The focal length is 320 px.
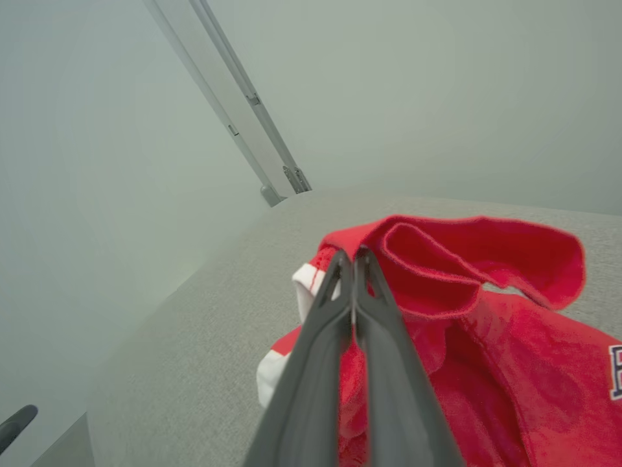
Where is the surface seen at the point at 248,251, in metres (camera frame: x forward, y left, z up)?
(0.509, 0.095, -0.028)

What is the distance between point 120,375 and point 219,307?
162 mm

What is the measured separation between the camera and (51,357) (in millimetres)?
742

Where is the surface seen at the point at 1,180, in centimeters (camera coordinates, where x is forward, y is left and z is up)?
(61.5, 56.3, 9.6)

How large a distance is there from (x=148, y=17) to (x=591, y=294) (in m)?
0.981

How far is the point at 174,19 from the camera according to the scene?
31.85 inches

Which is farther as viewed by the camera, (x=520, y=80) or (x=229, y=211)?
(x=229, y=211)

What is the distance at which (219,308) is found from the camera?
0.428m

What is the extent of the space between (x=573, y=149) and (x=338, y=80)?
49.7 centimetres

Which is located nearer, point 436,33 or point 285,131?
point 436,33

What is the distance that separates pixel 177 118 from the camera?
87.2 centimetres

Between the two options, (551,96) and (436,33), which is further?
(436,33)

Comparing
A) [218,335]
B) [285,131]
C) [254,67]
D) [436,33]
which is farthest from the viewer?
[285,131]

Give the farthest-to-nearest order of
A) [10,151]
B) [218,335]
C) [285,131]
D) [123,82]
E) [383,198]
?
[285,131], [123,82], [10,151], [383,198], [218,335]

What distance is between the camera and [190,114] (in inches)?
35.07

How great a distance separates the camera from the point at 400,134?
714mm

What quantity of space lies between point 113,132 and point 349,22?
1.939ft

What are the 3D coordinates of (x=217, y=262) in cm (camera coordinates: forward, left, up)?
(53.1, 14.8, -4.6)

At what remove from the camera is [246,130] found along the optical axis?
1006mm

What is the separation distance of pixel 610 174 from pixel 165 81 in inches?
38.16

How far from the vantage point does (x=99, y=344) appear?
763 mm

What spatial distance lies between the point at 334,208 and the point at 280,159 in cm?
65.3

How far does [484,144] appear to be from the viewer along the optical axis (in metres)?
0.584
